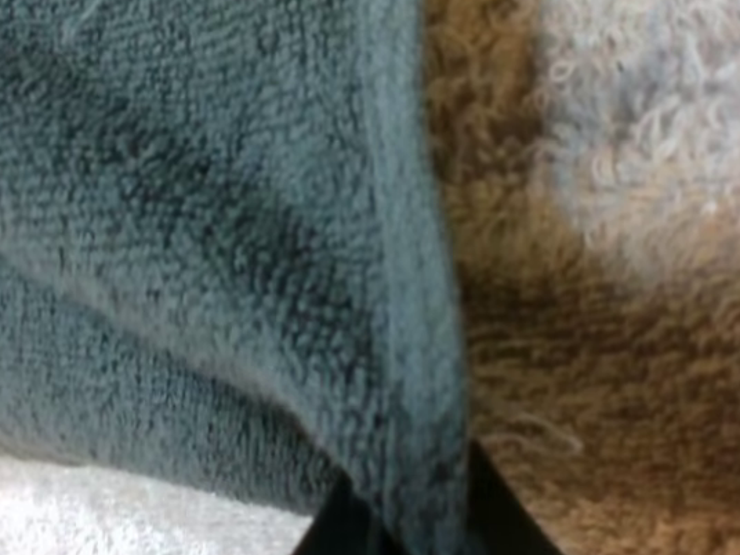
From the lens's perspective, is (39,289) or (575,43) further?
(39,289)

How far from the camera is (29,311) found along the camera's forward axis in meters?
0.164

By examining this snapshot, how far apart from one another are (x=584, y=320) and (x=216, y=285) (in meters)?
0.055

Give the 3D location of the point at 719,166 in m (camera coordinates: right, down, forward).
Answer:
(0.044, -0.014, 0.108)

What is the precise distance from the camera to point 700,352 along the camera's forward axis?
0.382 feet

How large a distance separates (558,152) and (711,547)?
2.42 inches

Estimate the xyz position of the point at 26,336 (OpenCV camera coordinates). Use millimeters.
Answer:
(-66, 11, 164)

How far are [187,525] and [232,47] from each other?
0.088 metres

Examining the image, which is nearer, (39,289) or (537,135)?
(537,135)

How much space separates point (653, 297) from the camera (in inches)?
4.60

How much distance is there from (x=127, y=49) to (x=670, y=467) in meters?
0.109

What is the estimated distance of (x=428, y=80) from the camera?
11.9 cm

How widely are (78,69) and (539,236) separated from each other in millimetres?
84

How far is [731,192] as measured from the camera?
0.108 meters

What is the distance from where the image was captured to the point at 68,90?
14.7 cm

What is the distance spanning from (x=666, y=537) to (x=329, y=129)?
0.079 metres

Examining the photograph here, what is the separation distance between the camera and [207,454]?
14.8 centimetres

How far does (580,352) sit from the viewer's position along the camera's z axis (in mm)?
123

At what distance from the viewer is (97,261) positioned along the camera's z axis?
14.1 centimetres

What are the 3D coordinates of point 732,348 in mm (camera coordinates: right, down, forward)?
(49, 10, 114)

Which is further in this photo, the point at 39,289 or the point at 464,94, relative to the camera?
the point at 39,289
